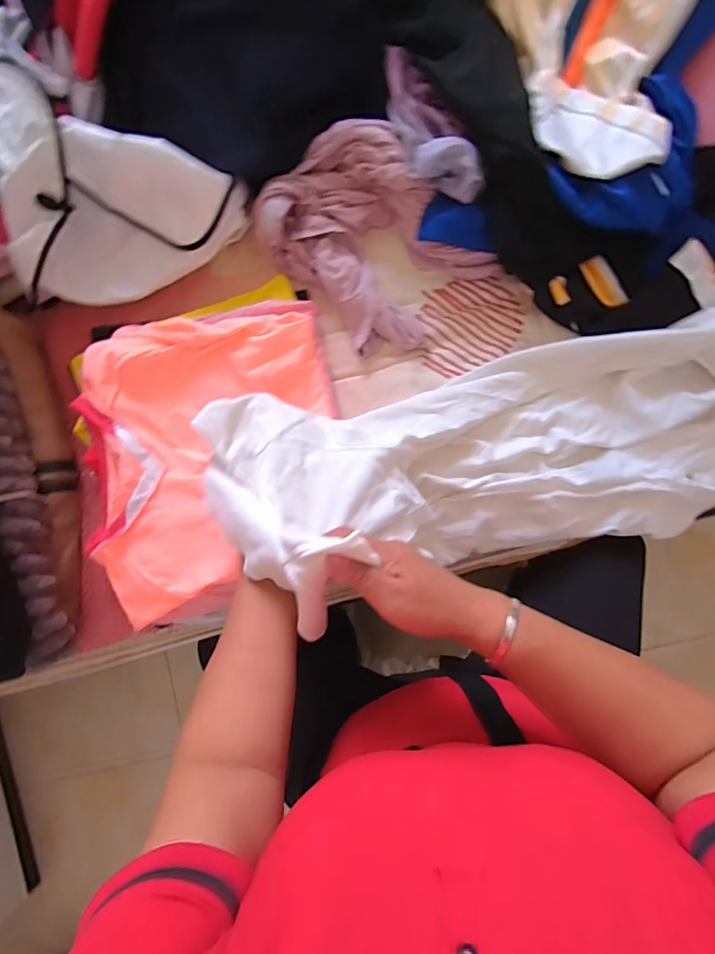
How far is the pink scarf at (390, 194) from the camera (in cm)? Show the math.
Endpoints: (459, 129), (306, 291)
Physical span ≈ 26.5 cm
Apparent span = √((459 − 306)² + (291 − 129)²) = 223 px
Focal length ≈ 440 px
Distance = focal length × physical span / apparent span = 440 × 26.5 / 223 = 52.3 cm
